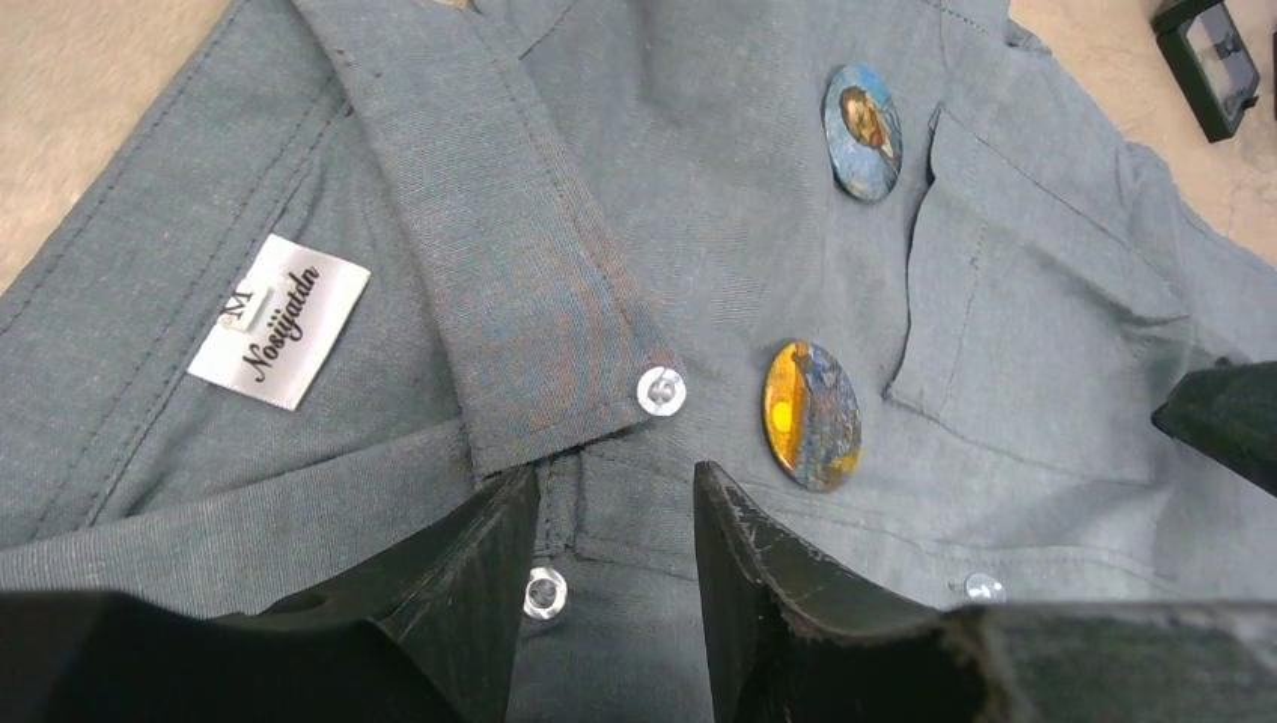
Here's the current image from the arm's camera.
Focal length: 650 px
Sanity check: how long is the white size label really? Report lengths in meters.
0.033 m
